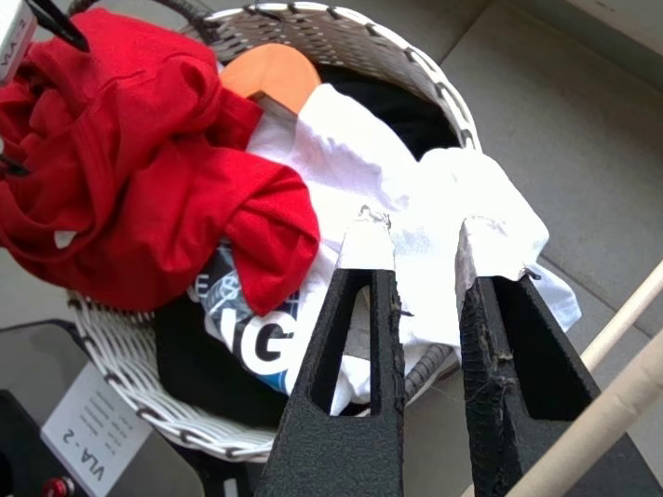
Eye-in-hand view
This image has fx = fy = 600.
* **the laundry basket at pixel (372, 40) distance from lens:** 45 centimetres
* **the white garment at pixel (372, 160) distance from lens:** 42 centimetres
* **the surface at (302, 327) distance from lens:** 42 centimetres
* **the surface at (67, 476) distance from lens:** 59 centimetres
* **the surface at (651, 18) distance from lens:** 55 centimetres
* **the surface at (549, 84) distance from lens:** 72 centimetres
